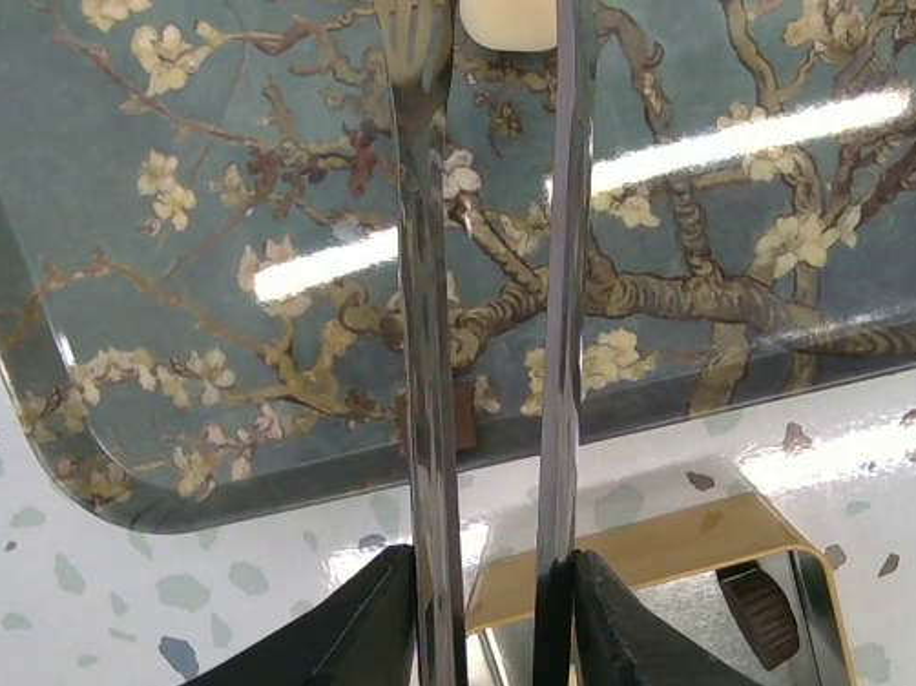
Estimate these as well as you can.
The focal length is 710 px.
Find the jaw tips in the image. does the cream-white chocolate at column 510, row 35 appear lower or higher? higher
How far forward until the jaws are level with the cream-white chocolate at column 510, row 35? 15 cm
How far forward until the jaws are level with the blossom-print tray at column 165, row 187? 14 cm
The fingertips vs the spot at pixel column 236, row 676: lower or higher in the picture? higher
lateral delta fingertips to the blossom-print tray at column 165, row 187 left: 11 cm
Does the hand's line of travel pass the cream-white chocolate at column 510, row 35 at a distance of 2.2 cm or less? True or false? false
